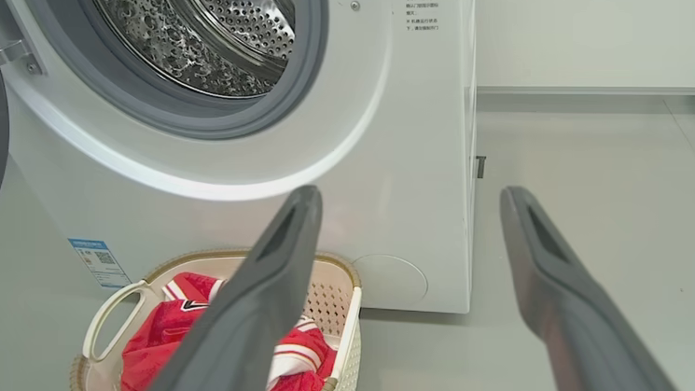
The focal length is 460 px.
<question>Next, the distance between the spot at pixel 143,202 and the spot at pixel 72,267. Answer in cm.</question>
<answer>38 cm</answer>
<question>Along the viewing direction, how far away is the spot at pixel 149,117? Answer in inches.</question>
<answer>22 in</answer>
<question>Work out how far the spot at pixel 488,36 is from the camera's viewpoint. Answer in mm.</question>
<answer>968 mm</answer>
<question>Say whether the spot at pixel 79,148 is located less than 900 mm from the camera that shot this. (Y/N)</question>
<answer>Y</answer>
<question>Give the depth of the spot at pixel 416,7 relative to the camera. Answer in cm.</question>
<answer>39 cm</answer>
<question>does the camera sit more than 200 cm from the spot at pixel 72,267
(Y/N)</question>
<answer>N</answer>
